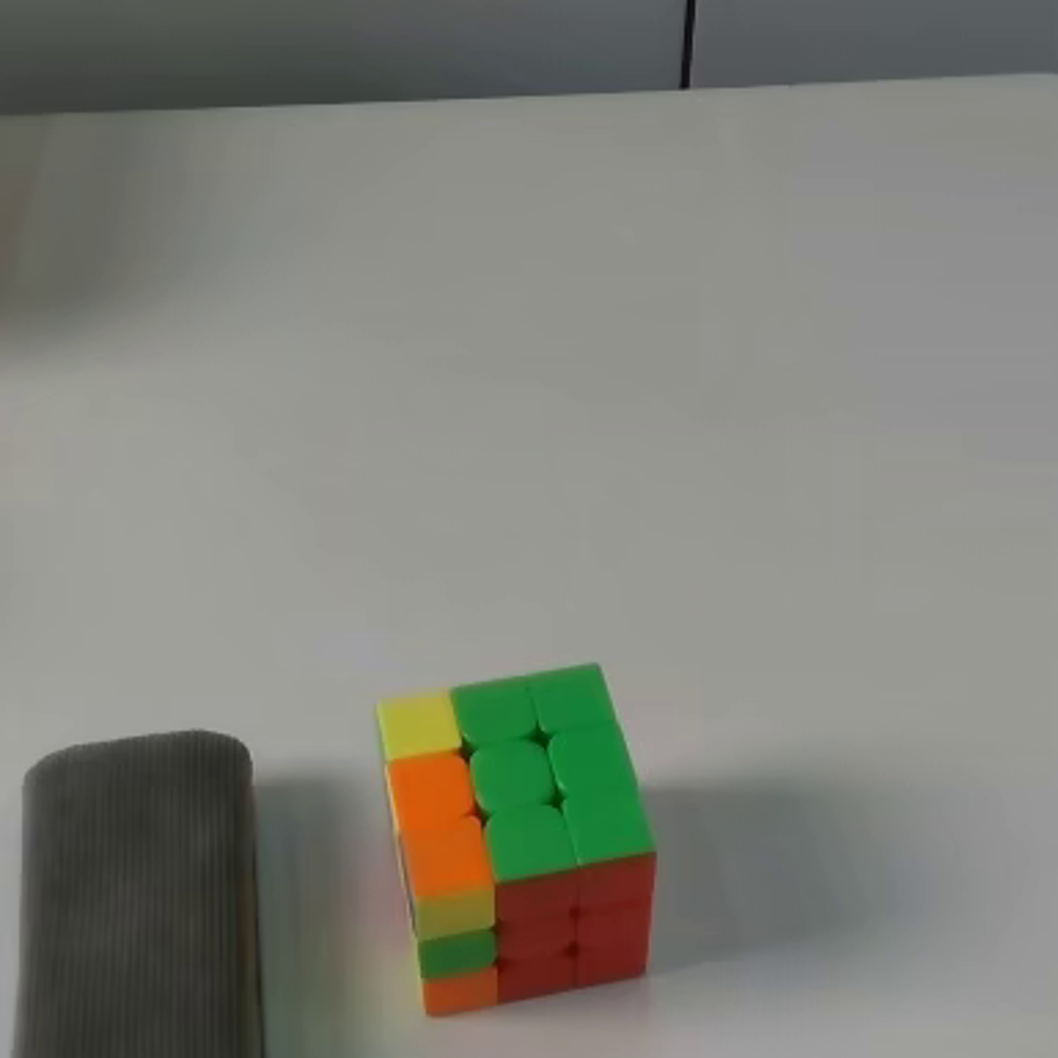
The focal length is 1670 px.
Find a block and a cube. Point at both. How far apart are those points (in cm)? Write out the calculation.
Block: at (144, 965), depth: about 36.1 cm
Cube: at (518, 836), depth: about 33.5 cm
Offset across the image: about 8.6 cm
Depth offset = 36.1 - 33.5 = 2.6 cm
Total distance = sqrt(offset across the image^2 + depth offset^2) = sqrt(8.6^2 + 2.6^2) = 9.0 cm
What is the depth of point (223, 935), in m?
0.366
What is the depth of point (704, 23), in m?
0.688
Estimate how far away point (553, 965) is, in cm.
37.1
